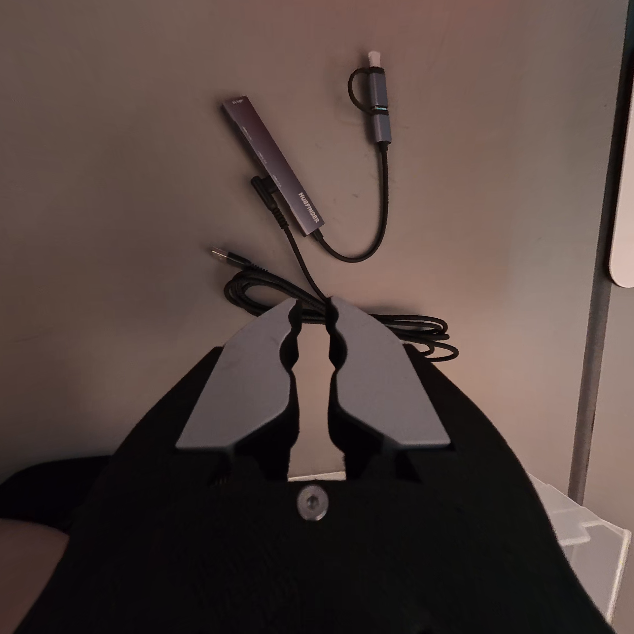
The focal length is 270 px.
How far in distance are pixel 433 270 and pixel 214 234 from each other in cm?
19.2

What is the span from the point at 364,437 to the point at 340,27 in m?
0.278

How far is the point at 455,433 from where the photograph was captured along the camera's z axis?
0.219 feet

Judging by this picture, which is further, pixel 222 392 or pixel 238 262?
pixel 238 262

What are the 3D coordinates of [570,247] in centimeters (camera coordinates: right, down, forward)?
(24.8, -6.8, 26.1)

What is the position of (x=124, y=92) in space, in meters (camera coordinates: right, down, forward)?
(-0.133, -0.156, 0.184)

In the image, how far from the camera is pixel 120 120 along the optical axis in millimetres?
187

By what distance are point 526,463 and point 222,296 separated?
1.228ft

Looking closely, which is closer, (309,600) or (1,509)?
(309,600)

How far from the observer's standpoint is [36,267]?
19.5 cm

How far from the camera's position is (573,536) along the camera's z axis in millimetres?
189

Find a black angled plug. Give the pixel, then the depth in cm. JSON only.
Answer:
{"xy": [262, 185], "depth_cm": 19.2}

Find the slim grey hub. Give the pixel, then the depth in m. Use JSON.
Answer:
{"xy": [274, 168], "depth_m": 0.196}

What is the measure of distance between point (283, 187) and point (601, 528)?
14.04 inches

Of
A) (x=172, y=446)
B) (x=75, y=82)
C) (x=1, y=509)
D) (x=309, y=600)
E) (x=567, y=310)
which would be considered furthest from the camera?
(x=567, y=310)

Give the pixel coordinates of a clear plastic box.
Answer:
(583, 548)

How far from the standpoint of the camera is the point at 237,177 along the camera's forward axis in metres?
0.205

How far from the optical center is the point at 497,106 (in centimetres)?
22.5

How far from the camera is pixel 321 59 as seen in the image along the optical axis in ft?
0.653

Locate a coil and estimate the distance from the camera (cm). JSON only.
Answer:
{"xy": [411, 322], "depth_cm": 22.9}

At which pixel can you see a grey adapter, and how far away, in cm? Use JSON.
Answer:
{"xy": [379, 99], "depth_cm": 20.0}

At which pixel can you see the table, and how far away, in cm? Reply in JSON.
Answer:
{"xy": [120, 171], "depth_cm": 19.2}

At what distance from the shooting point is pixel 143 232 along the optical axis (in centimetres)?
20.2
